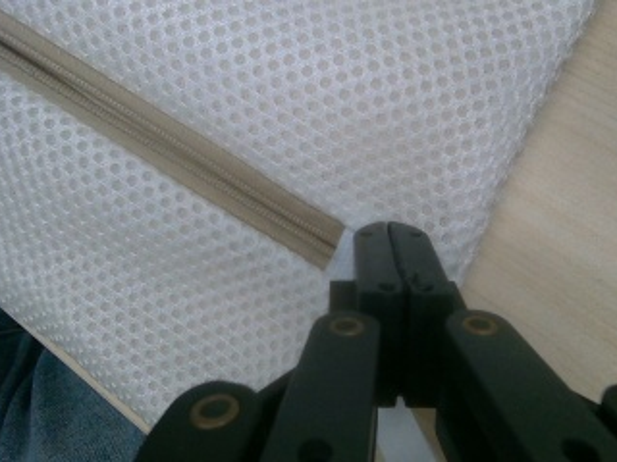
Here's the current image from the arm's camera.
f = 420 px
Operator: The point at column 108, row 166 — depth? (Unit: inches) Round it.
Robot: 5 in
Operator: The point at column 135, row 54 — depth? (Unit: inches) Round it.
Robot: 5 in
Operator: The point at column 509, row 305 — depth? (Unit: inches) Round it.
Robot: 4 in
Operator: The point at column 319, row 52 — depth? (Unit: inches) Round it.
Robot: 5 in
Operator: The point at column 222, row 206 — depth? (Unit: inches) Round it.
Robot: 5 in
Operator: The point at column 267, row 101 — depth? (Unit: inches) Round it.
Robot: 5 in
